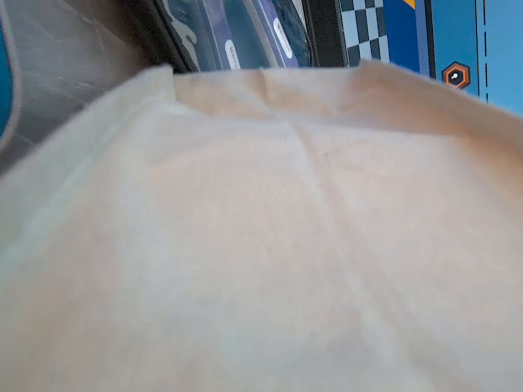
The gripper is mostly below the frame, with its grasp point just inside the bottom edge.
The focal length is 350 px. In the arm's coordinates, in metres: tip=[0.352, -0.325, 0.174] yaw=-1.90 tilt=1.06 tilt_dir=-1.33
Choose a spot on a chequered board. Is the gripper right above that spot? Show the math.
Chequered board: pixel (366, 25)
Spot straight below the gripper: (67, 297)
Offset right in the picture ≈ 0.337 m
Offset up in the picture ≈ 0.237 m
Picture right, in the arm's axes = (cos(yaw), sin(yaw)) = (cos(-1.90), sin(-1.90)) = (-0.323, -0.946)
Picture up, in the arm's axes = (-sin(yaw), cos(yaw)) = (0.946, -0.323)
Move = offset right × picture right + offset up × picture up = 0.337 × (-0.323, -0.946) + 0.237 × (0.946, -0.323) = (0.115, -0.395) m
Goal = tip + move = (0.352, -0.325) + (0.115, -0.395) = (0.467, -0.720) m
Length of the move = √(0.115² + (-0.395)²) = 0.411 m
Lined up (within 0.02 m)? 0.411 ≥ 0.02, so no
